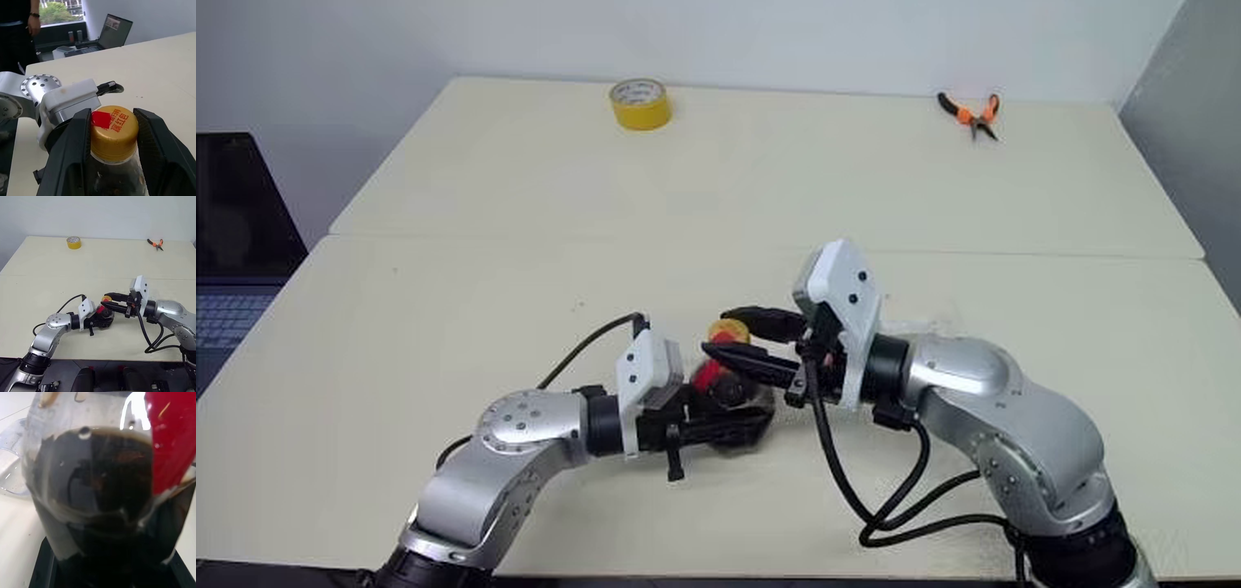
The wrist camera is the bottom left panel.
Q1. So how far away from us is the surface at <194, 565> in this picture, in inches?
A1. 5.2 in

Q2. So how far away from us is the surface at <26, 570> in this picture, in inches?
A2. 4.6 in

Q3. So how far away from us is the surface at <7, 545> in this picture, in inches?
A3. 5.1 in

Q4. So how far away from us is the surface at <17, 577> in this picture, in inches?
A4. 4.4 in

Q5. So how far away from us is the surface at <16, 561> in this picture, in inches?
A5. 4.8 in

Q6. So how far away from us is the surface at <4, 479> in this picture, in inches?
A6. 7.1 in

